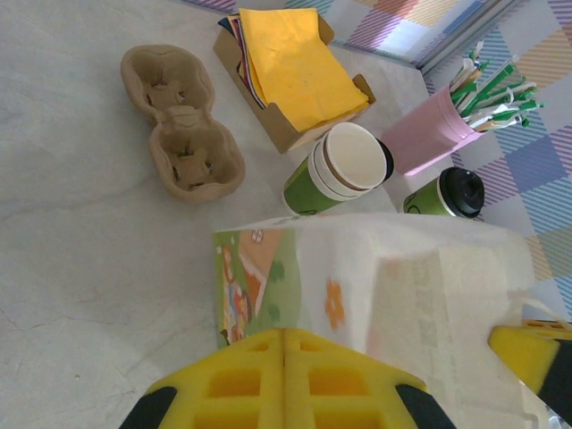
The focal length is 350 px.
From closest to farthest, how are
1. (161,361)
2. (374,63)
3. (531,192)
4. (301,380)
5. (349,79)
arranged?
(301,380) → (161,361) → (349,79) → (531,192) → (374,63)

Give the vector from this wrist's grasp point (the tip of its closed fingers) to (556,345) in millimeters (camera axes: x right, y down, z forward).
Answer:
(160, 40, 110)

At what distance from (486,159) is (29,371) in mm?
868

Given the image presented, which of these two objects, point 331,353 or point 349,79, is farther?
point 349,79

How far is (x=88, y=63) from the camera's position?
1.487 ft

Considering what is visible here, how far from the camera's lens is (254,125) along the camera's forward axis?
54.6 cm

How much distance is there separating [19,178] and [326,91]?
0.455m

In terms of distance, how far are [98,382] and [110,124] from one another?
0.976 ft

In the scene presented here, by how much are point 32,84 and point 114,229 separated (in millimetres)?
200

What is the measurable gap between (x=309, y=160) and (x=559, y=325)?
0.291 meters

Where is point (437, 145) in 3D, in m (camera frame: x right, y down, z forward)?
(0.266, -0.120, 0.594)

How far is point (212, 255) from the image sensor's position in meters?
0.443

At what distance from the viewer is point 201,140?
1.477 ft

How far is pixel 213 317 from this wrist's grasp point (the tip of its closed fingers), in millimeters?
345

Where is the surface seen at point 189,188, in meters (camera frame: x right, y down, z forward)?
(-0.116, -0.035, 0.444)

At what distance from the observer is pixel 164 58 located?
1.476 ft

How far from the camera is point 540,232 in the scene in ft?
2.253

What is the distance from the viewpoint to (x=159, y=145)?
0.405 m

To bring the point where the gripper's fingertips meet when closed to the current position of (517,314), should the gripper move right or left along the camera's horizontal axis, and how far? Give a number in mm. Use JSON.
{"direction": "right", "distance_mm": 156}

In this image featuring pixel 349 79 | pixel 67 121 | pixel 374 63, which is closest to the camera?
pixel 67 121

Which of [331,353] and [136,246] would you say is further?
[136,246]

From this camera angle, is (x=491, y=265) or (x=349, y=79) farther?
(x=349, y=79)

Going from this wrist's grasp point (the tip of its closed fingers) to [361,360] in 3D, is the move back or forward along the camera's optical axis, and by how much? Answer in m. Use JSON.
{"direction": "back", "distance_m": 0.021}

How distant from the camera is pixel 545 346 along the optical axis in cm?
20.6

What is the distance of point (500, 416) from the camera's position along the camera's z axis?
222 millimetres

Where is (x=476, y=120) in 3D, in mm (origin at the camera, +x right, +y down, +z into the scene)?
(298, -145, 530)

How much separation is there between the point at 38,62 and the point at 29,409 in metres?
0.384
